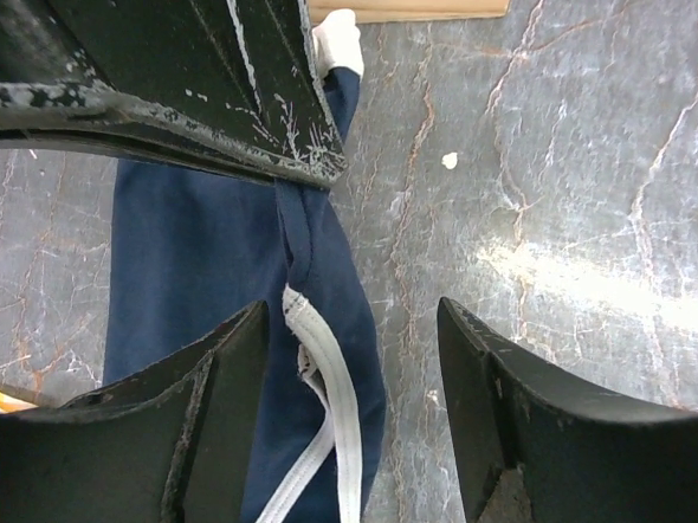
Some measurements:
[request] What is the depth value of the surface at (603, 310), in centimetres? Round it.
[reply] About 18 cm
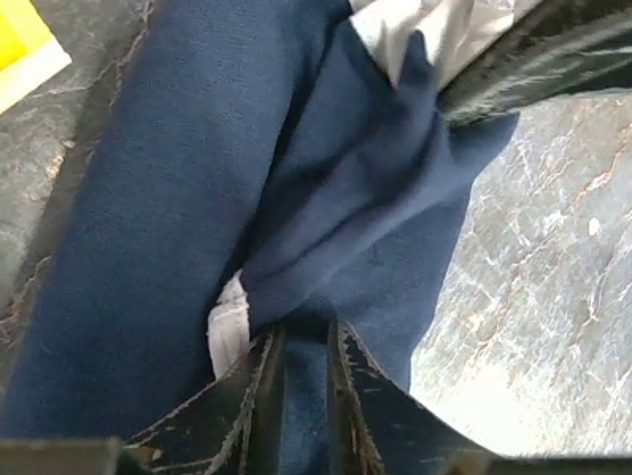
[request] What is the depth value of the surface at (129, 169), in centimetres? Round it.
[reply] About 12 cm
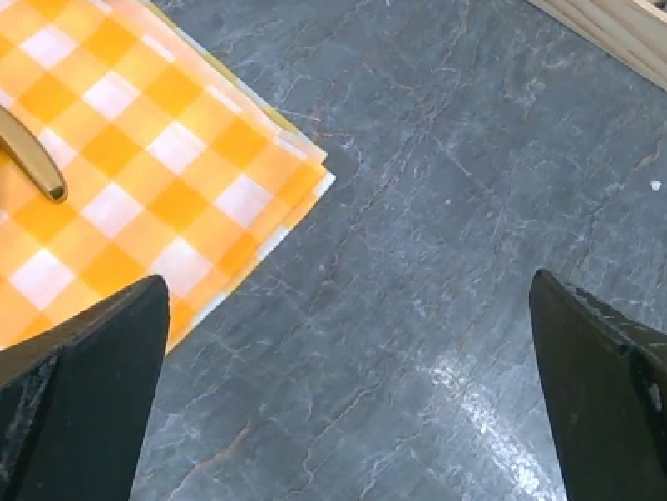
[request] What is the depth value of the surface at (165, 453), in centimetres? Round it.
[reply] About 33 cm
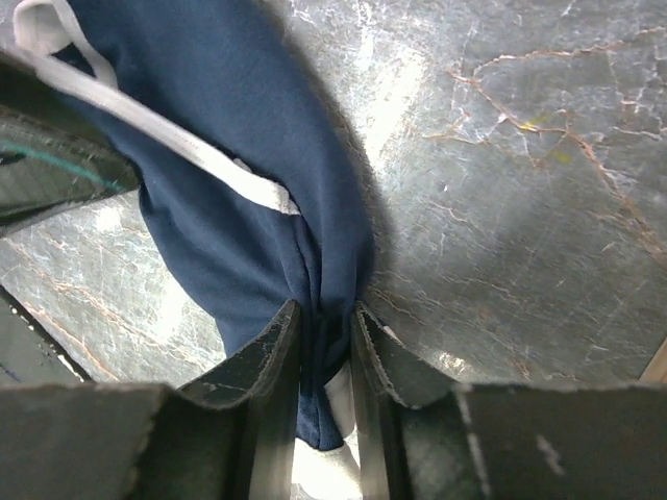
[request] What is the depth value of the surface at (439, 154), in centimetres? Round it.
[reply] About 12 cm
